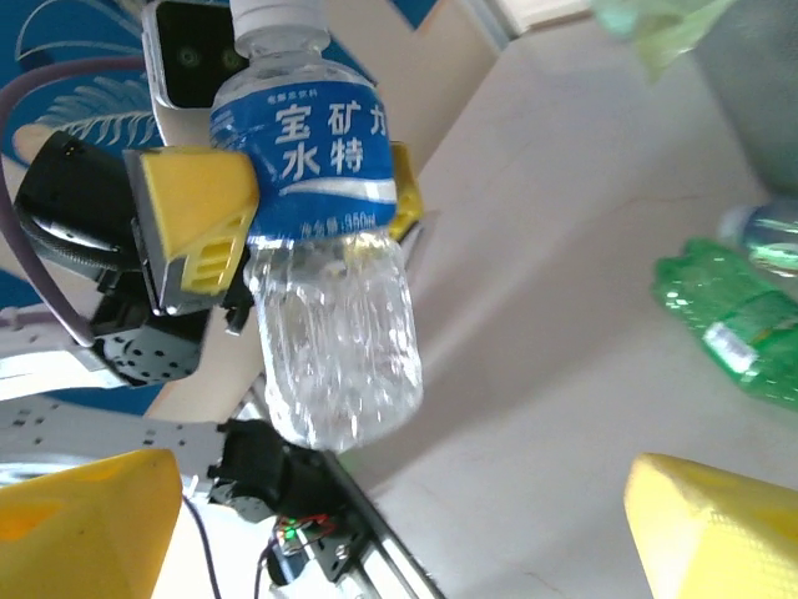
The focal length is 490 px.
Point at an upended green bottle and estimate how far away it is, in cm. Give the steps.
Position in the image: (743, 318)
Opposite edges: (709, 352), (776, 288)
Apparent span = sqrt((776 - 709)**2 + (352 - 288)**2) = 93 px
Physical span ~ 5.7 cm
Depth = focal length * physical span / apparent span = 490 * 5.7 / 93 = 30.0 cm
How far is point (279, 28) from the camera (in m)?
0.16
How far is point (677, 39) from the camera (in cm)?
27.9
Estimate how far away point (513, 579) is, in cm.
38.0
